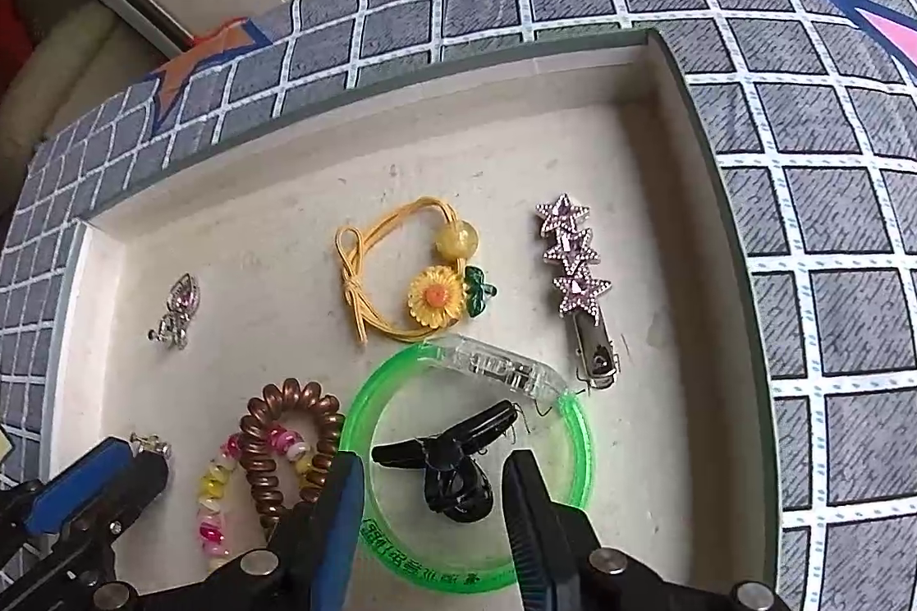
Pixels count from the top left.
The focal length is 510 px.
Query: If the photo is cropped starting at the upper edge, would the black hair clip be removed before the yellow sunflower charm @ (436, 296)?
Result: No.
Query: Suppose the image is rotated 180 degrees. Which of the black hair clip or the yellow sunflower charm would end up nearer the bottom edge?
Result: The yellow sunflower charm.
